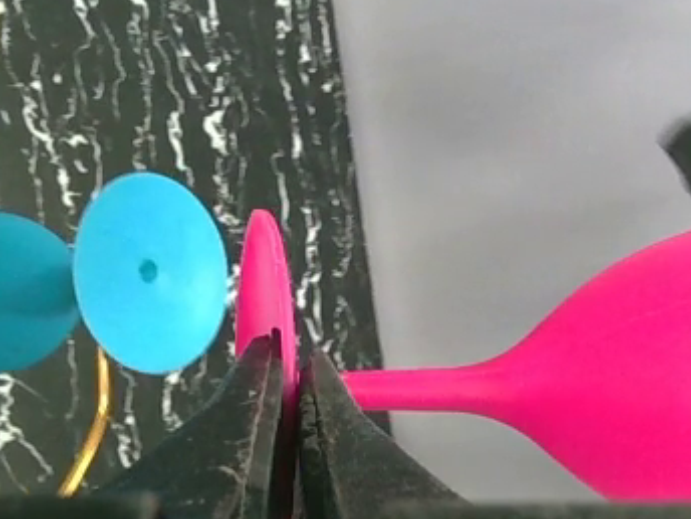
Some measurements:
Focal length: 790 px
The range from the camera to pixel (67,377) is 0.564 m.
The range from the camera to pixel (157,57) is 0.677 m.
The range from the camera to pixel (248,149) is 0.766 m.
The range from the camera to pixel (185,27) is 0.712 m.
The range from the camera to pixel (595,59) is 0.815 m.
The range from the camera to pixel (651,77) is 0.787 m.
